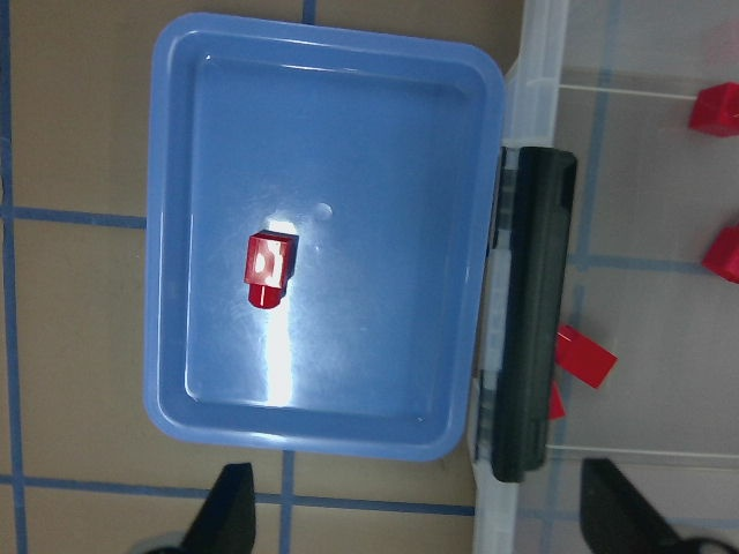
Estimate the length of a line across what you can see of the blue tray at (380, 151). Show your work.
Real size ≈ 31.9 cm
Edge pixels: (293, 450), (333, 28)
Size in pixels = √((333 - 293)² + (450 - 28)²) = 424 px
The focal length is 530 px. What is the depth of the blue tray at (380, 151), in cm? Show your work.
Depth = focal length · real size / size in pixels = 530 · 31.9 / 424 = 39.9 cm
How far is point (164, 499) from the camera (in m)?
0.462
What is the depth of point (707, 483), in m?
0.463
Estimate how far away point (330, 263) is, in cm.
43.0
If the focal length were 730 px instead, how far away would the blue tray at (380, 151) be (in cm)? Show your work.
Depth = focal length · real size / size in pixels = 730 · 31.9 / 424 = 54.9 cm
